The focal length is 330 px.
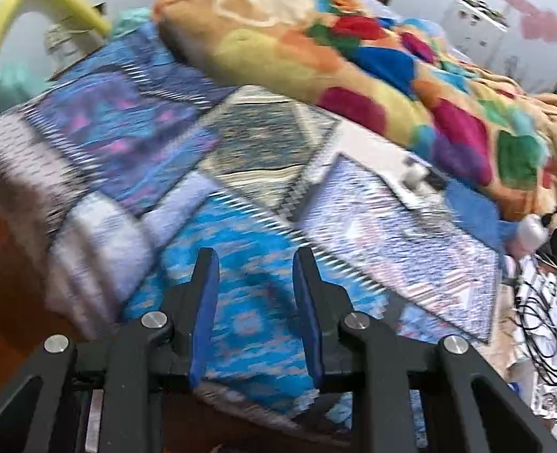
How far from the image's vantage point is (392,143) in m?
0.549

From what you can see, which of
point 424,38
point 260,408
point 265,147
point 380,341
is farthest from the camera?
point 424,38

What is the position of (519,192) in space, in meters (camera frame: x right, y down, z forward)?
(0.521, -0.049, 0.569)

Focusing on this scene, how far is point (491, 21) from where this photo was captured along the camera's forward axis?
4.197 feet

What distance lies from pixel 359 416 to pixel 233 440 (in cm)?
73.4

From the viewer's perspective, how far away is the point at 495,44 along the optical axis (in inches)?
53.51

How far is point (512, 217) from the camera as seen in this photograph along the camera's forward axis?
592 millimetres

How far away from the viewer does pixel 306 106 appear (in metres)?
0.551

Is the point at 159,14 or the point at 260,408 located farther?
the point at 159,14

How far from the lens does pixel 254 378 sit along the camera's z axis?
1.196 ft

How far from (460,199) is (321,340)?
21.25 inches

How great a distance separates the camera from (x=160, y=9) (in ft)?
1.935

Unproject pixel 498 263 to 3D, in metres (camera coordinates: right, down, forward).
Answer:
(0.366, 0.076, 0.460)

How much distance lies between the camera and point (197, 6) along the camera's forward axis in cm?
59.8

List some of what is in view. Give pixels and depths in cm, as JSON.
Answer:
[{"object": "blue patchwork quilt", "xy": [234, 163], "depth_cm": 44.0}, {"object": "bright multicoloured blanket", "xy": [374, 54], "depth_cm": 62.9}]

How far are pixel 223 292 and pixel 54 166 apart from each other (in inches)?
9.73

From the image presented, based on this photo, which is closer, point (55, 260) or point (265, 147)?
point (55, 260)

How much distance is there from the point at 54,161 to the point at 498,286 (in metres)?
0.651
